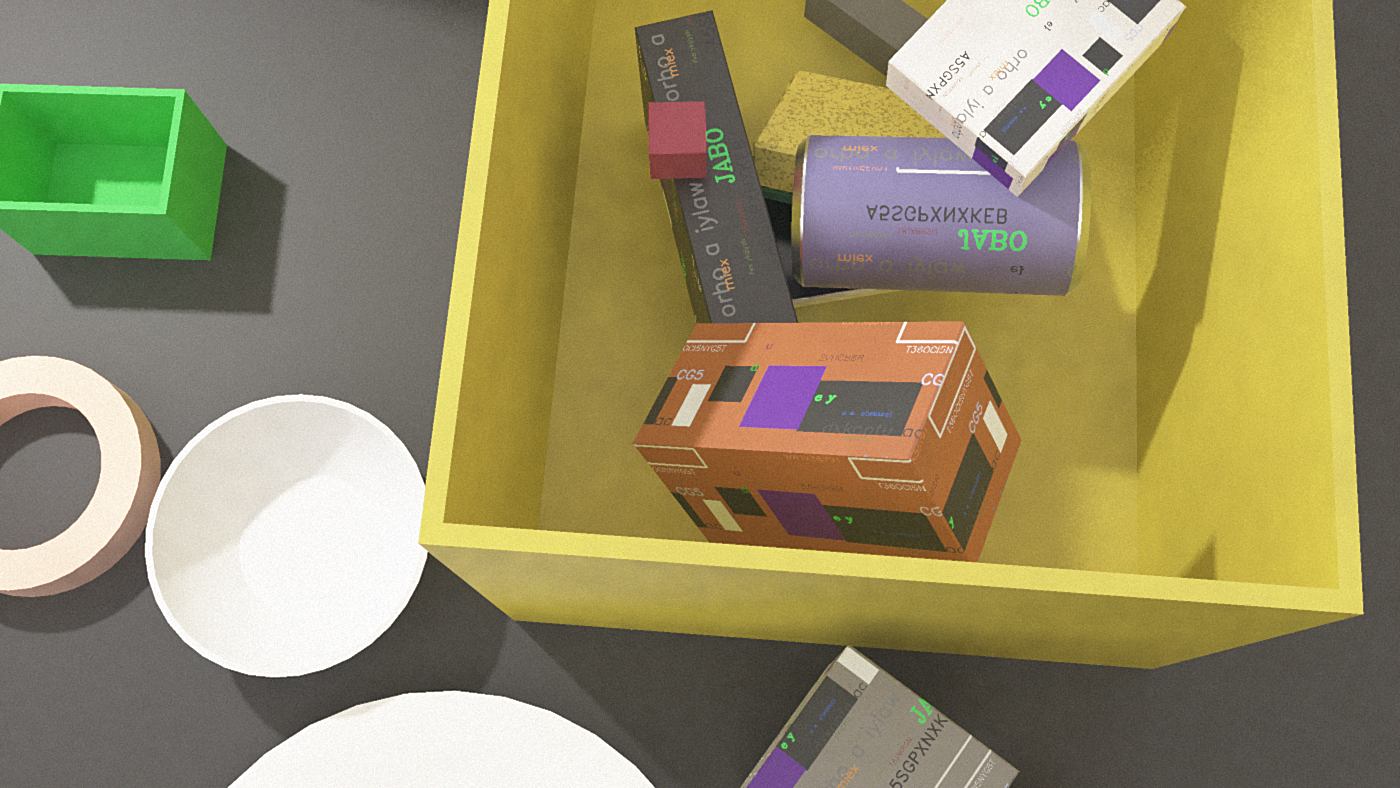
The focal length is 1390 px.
### Depth to the box at (730,190), please. Reply in plain English.
61.2 centimeters, roughly.

### Depth to the point at (291,583), please. Reply in plain English.
66.1 centimeters, roughly.

### Depth to the point at (307,763), please. Reply in plain English.
62.6 centimeters, roughly.

### Depth to the point at (12,122), please. Reply in plain English.
68.0 centimeters, roughly.

### Depth to the bowl at (286,535), please. Reply in plain English.
66.7 centimeters, roughly.

### Depth to the point at (685,91), please. Reply in plain English.
62.5 centimeters, roughly.

### What's the depth of the point at (41,550) in this frame? Reply in plain English.
About 64.6 centimeters.

### depth from camera for the point at (622,697)
Reply in plain English.
Estimated at 64.9 centimeters.

